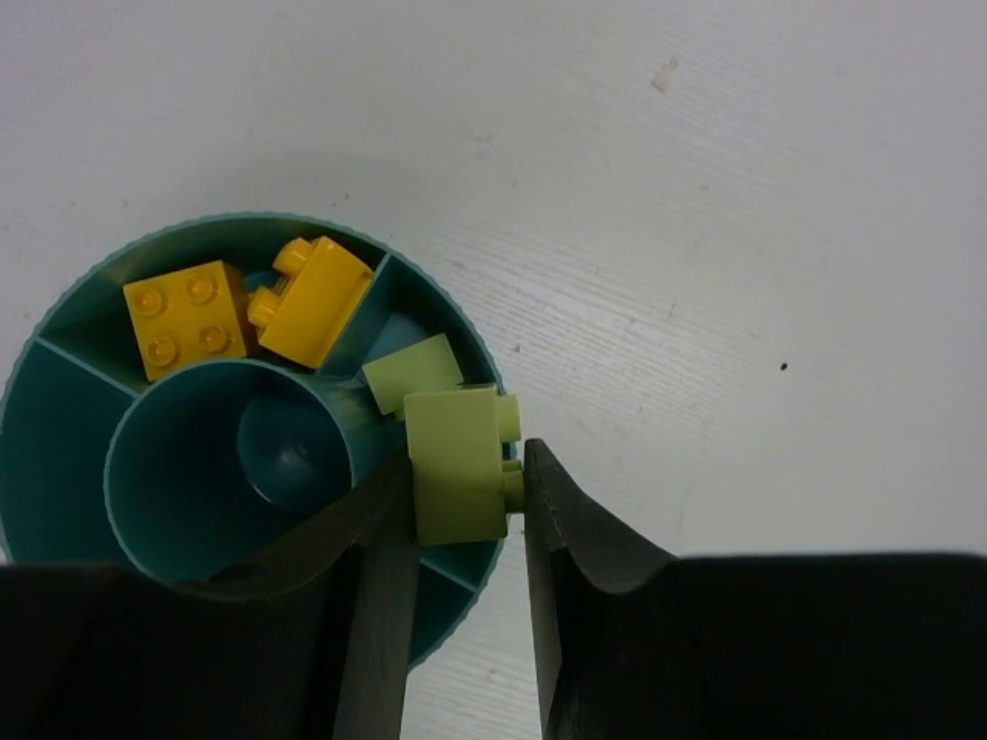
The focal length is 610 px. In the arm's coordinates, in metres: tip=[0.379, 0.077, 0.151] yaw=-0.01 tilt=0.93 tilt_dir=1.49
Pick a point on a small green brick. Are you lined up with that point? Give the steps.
Small green brick: at (420, 369)
Going straight down, the gripper lands at: (475, 453)
Offset right in the picture ≈ -0.015 m
Offset up in the picture ≈ 0.024 m
Picture right, in the arm's axes = (cos(yaw), sin(yaw)) = (cos(-0.01), sin(-0.01)) = (1.000, -0.010)
Picture up, in the arm's axes = (-sin(yaw), cos(yaw)) = (0.010, 1.000)
Move = offset right × picture right + offset up × picture up = -0.015 × (1.000, -0.010) + 0.024 × (0.010, 1.000) = (-0.015, 0.024) m
New position = tip + move = (0.379, 0.077) + (-0.015, 0.024) = (0.364, 0.101) m
Distance to move = √((-0.015)² + 0.024²) = 0.028 m
Lined up (within 0.02 m)? 0.028 ≥ 0.02, so no
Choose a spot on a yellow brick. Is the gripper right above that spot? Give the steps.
Yellow brick: at (299, 316)
Going straight down, the gripper lands at: (475, 453)
Offset right in the picture ≈ -0.044 m
Offset up in the picture ≈ 0.035 m
Picture right, in the arm's axes = (cos(yaw), sin(yaw)) = (cos(-0.01), sin(-0.01)) = (1.000, -0.010)
Picture up, in the arm's axes = (-sin(yaw), cos(yaw)) = (0.010, 1.000)
Move = offset right × picture right + offset up × picture up = -0.044 × (1.000, -0.010) + 0.035 × (0.010, 1.000) = (-0.044, 0.035) m
New position = tip + move = (0.379, 0.077) + (-0.044, 0.035) = (0.335, 0.112) m
Distance to move = √((-0.044)² + 0.035²) = 0.056 m
Lined up (within 0.02 m)? 0.056 ≥ 0.02, so no
